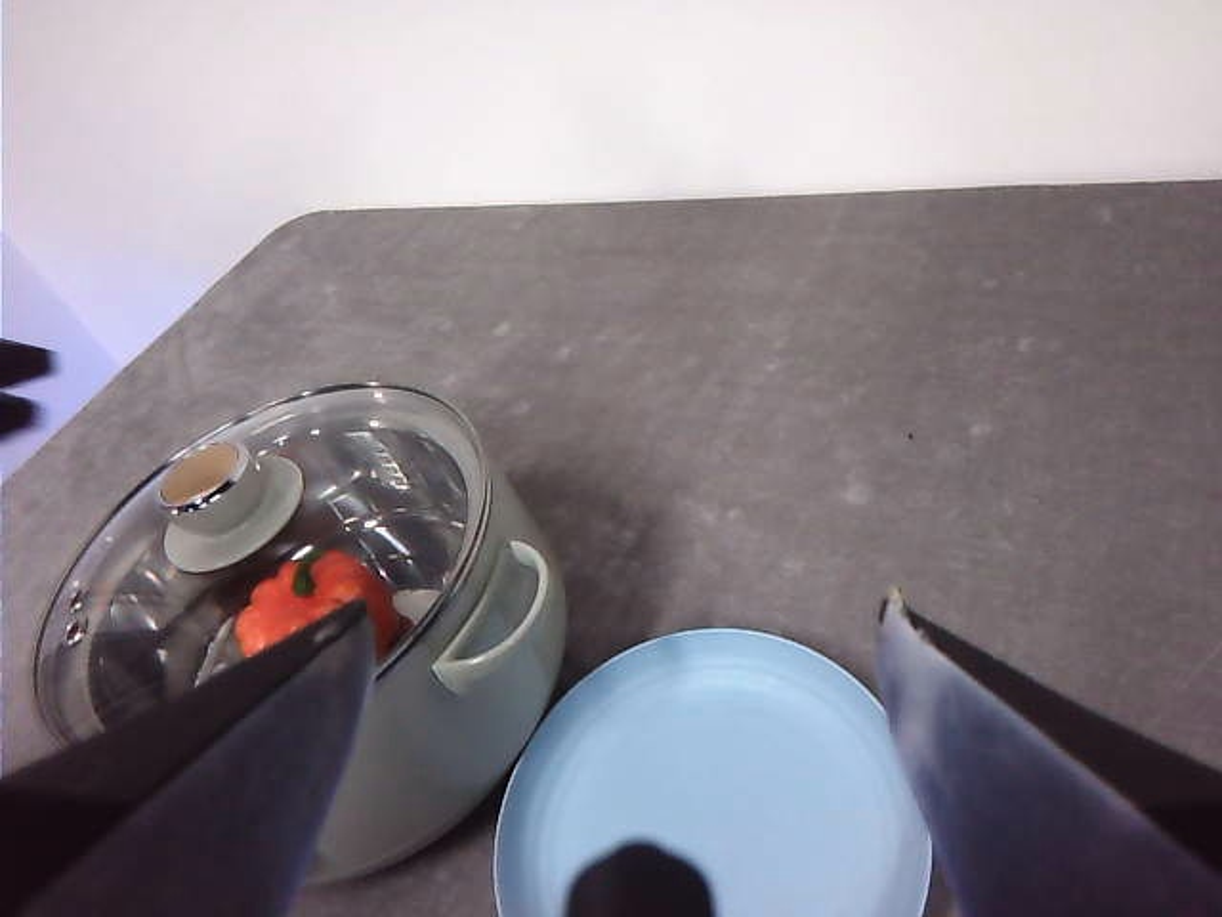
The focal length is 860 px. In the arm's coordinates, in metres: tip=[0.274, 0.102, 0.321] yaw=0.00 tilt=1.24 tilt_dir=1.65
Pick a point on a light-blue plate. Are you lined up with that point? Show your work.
Light-blue plate: at (718, 784)
Going straight down, the gripper lands: below the image
Gap right in the image ~ -0.019 m
Gap up in the image ~ 0.131 m
Image right, in the arm's axes = (cos(yaw), sin(yaw)) = (cos(0.00), sin(0.00)) = (1.000, 0.000)
Image up, in the arm's axes = (-sin(yaw), cos(yaw)) = (0.000, 1.000)
Move = gap right * image right + gap up * image up = -0.019 * (1.000, 0.000) + 0.131 * (0.000, 1.000) = (-0.019, 0.131) m
Target = tip + move = (0.274, 0.102) + (-0.019, 0.131) = (0.255, 0.233) m
Distance to move = sqrt((-0.019)**2 + 0.131**2) = 0.132 m
Lined up (within 0.02 m)? 0.132 >= 0.02, so no
